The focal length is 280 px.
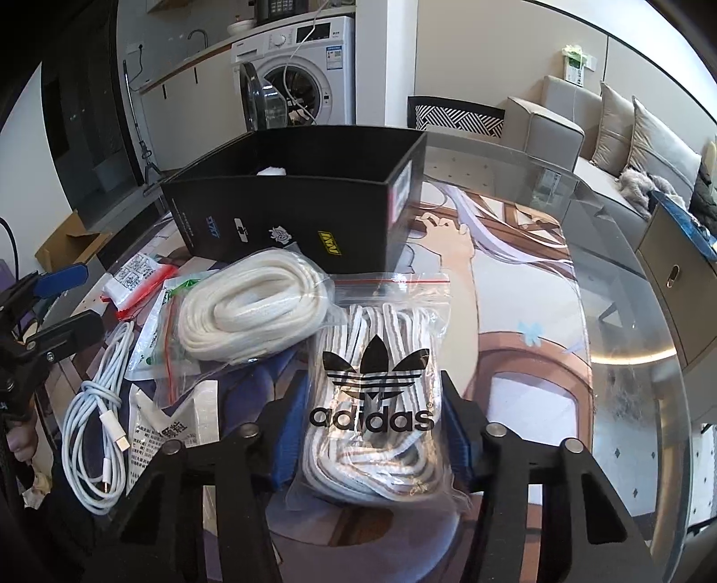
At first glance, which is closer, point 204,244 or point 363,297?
point 363,297

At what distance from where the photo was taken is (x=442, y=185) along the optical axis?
0.277 meters

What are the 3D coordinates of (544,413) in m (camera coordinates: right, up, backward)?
(0.095, -0.061, -0.106)

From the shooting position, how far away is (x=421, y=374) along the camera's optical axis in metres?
0.102

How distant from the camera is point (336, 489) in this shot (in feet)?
0.248

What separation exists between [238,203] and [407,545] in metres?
0.194

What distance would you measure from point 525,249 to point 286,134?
23.6 centimetres

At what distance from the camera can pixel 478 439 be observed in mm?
69

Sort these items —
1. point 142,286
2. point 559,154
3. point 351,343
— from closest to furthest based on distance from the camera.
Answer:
point 351,343 → point 142,286 → point 559,154

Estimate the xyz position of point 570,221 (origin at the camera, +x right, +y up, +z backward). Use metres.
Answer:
(0.245, 0.088, -0.245)

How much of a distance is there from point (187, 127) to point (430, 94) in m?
1.534

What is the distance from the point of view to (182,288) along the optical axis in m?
0.151

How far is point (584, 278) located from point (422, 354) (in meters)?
0.182

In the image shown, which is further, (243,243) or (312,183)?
(243,243)

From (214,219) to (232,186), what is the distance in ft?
0.122

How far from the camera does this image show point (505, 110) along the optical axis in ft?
3.429

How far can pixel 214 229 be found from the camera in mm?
174

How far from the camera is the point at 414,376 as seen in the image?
10.1 centimetres

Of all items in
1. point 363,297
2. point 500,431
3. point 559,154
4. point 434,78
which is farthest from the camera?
point 434,78

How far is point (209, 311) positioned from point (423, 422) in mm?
114

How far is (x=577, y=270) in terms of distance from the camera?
18.2 cm

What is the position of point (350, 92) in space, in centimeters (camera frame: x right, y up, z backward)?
(-4.5, 81.8, -91.3)

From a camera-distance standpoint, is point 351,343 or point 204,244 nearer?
point 351,343
